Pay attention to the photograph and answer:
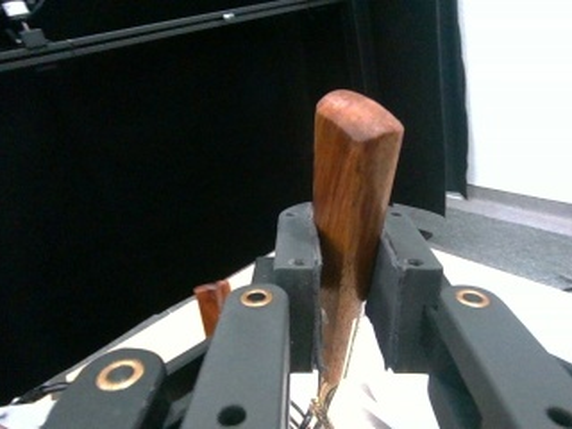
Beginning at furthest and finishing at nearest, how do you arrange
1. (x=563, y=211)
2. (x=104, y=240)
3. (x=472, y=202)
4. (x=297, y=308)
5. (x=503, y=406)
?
(x=472, y=202)
(x=563, y=211)
(x=104, y=240)
(x=297, y=308)
(x=503, y=406)

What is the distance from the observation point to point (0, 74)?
2.399 ft

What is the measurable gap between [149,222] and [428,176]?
108.8 centimetres

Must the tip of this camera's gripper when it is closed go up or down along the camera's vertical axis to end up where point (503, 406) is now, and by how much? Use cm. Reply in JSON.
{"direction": "down", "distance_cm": 1.8}

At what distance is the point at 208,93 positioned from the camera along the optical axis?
1012mm

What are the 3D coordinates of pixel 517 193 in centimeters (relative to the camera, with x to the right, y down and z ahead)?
(108.7, -9.6, 175.8)

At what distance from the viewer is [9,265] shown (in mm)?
820

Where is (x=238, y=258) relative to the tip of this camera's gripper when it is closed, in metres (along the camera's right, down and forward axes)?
(-0.153, 0.124, 1.055)

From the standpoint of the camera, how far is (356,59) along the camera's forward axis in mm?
1244

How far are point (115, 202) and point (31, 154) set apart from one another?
0.191 meters

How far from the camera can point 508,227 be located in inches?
66.29

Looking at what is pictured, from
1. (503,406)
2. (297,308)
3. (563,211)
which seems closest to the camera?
(503,406)

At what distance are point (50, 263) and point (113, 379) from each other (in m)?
0.944

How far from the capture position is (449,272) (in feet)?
1.770

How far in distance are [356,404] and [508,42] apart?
1.639m

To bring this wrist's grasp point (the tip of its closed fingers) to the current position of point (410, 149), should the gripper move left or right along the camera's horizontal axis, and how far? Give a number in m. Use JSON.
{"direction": "right", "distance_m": 0.493}

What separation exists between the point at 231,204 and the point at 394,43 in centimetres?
85.8

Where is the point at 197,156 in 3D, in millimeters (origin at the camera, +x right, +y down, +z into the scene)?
(-228, -151, 1027)

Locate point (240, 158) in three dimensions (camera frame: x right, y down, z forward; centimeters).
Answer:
(-12.6, -15.9, 110.8)

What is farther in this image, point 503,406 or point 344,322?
point 344,322

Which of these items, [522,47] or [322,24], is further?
[522,47]

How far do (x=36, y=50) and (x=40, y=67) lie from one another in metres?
0.041

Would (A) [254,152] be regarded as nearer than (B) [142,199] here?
No

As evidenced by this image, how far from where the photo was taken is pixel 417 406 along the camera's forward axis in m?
0.350

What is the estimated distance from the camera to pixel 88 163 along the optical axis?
34.31 inches

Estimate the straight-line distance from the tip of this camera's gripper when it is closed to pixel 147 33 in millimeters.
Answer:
882

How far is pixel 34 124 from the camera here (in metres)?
0.795
